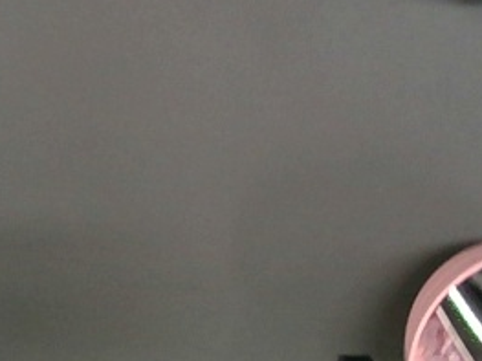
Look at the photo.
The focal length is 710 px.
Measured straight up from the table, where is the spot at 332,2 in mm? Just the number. 0
